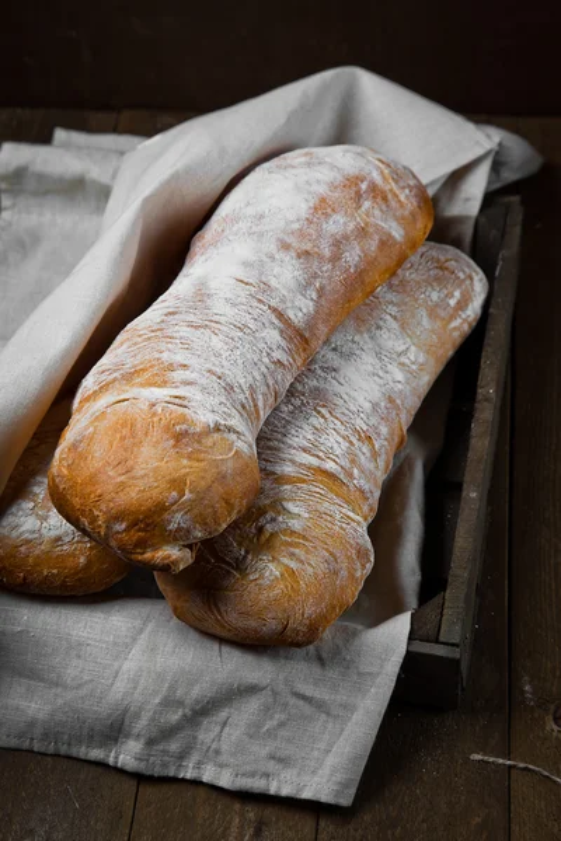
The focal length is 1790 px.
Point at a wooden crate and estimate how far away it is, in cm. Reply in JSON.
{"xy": [466, 478], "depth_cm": 106.3}
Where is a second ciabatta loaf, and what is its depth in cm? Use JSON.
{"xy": [230, 348], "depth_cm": 98.7}
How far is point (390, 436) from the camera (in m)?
1.087
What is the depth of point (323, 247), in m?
1.079
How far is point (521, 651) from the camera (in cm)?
109.8
